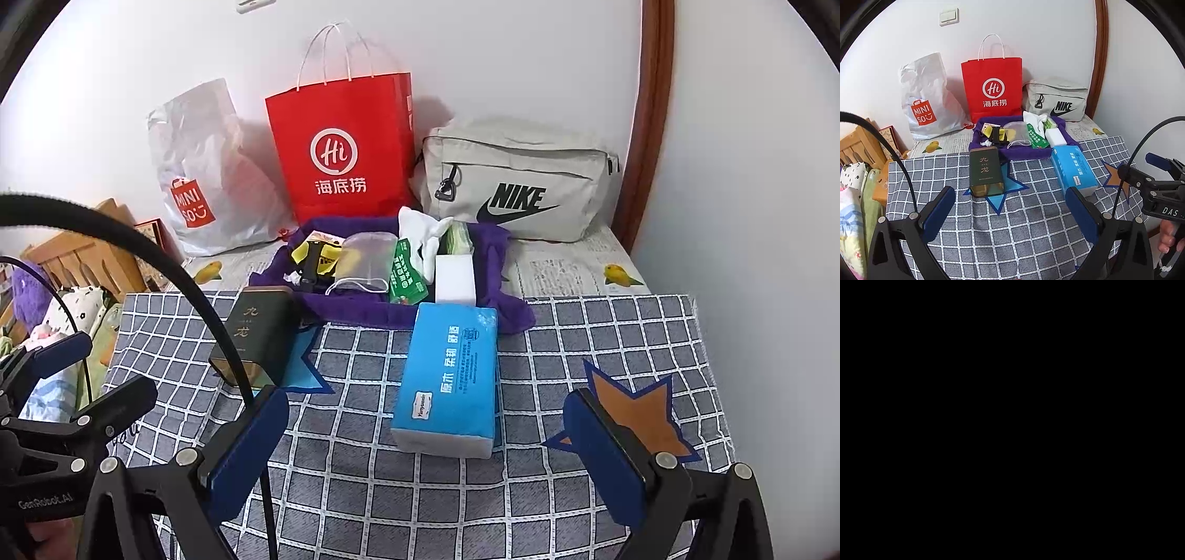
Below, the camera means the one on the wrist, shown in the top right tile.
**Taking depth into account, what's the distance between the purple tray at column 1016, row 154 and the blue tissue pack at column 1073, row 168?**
That's roughly 6.8 in.

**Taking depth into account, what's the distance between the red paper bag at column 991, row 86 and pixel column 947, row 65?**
That's roughly 10.3 in.

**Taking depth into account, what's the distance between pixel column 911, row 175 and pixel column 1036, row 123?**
That's roughly 19.3 in.

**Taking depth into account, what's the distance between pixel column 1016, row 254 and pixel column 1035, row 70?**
That's roughly 28.7 in.

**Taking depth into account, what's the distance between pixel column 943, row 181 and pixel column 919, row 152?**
That's roughly 8.0 in.

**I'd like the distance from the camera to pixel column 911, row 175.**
Estimated at 13.7 in.

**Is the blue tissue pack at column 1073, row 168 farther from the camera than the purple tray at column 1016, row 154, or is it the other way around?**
Looks like the purple tray.

